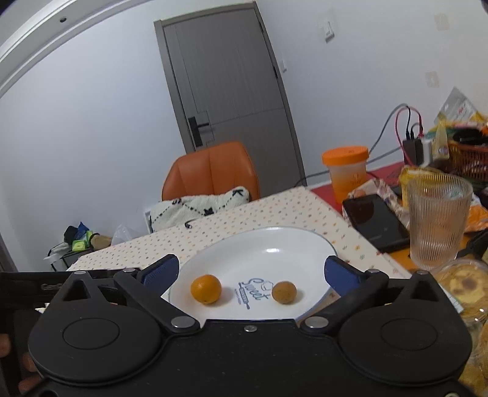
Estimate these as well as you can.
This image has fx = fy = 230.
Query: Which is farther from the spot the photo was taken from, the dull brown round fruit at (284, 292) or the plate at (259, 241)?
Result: the plate
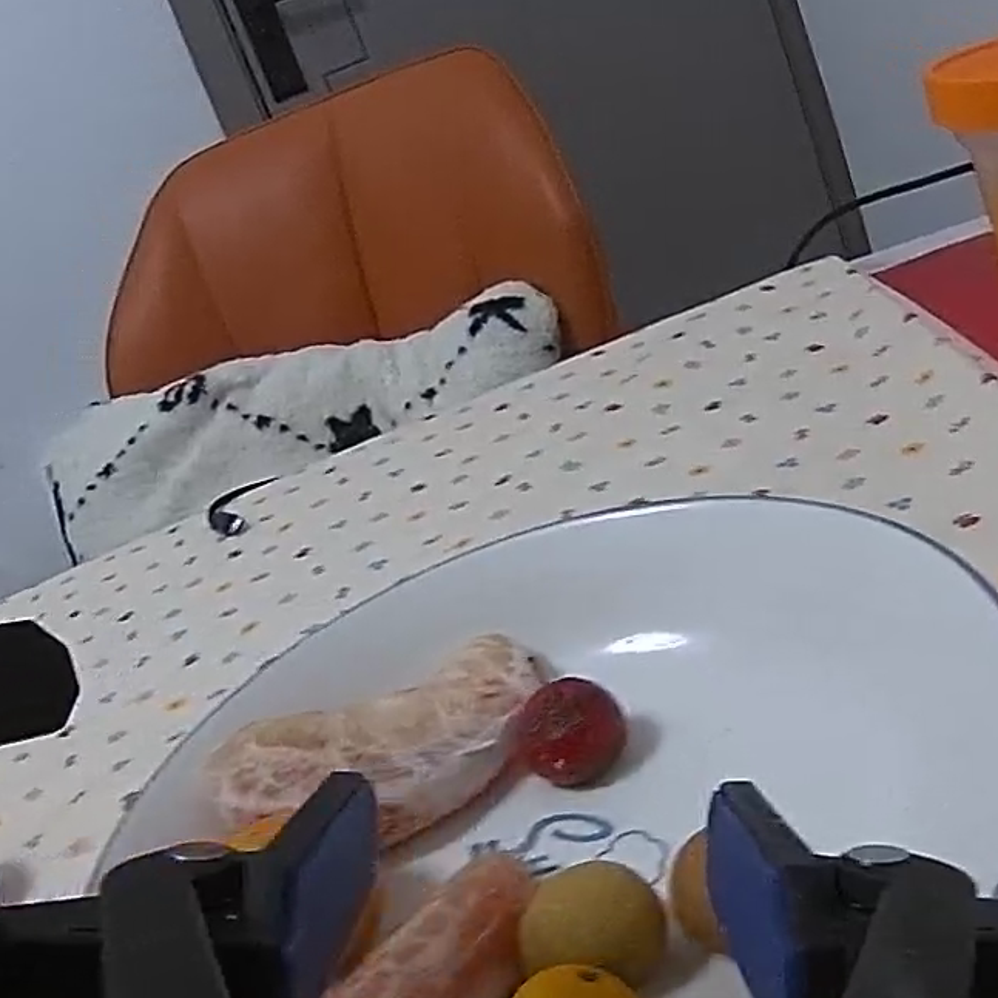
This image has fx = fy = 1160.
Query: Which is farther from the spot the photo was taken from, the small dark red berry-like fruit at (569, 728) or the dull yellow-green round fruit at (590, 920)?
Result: the small dark red berry-like fruit
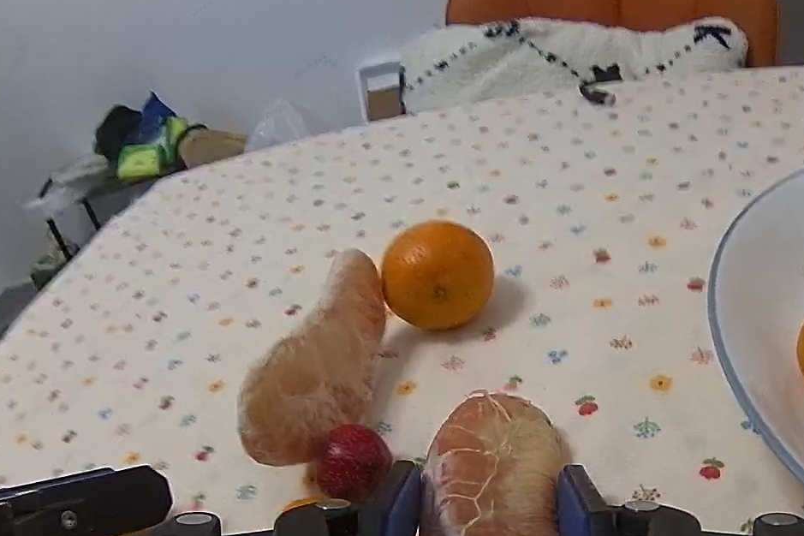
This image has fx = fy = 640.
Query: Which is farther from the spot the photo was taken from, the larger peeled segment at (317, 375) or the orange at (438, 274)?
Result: the orange
